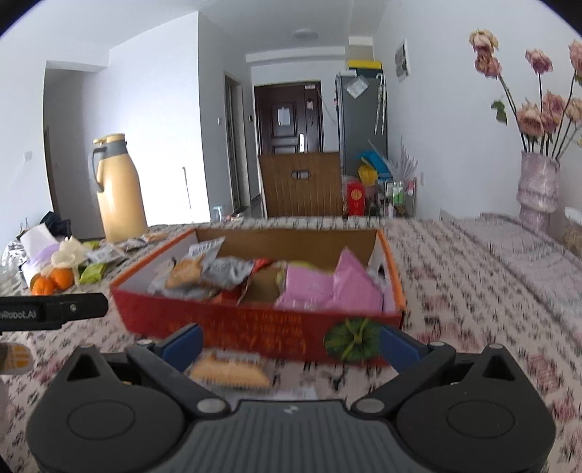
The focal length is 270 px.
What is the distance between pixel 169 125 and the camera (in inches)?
95.74

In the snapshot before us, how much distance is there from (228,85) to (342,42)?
1901mm

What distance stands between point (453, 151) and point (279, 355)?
1.467m

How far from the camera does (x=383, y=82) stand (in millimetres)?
2408

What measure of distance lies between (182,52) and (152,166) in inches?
53.37

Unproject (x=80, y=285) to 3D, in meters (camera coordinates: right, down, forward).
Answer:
(-0.433, 0.045, 0.428)

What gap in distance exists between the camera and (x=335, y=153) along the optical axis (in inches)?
48.07

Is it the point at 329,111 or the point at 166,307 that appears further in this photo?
the point at 329,111

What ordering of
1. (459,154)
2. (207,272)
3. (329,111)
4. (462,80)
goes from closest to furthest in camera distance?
(207,272) → (462,80) → (459,154) → (329,111)

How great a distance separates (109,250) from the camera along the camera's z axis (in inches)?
19.97

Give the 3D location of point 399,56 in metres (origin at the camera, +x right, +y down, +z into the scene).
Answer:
(0.931, -1.792, 1.705)

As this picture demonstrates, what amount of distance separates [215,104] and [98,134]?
158.9 cm

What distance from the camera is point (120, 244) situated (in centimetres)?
58.7

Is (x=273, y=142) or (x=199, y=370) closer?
(x=199, y=370)

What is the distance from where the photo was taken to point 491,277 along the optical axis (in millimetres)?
375

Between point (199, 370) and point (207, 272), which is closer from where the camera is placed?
point (199, 370)

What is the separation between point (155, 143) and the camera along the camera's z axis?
2.522 m

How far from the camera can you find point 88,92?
2.233m

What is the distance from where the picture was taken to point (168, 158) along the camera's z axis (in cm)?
259.0

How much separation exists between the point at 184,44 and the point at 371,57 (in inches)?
93.48

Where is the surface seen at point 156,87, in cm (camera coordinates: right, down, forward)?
(-148.6, -192.9, 224.3)

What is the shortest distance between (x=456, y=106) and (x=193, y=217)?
2.680 m

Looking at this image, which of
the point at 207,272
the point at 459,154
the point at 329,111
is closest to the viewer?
the point at 207,272
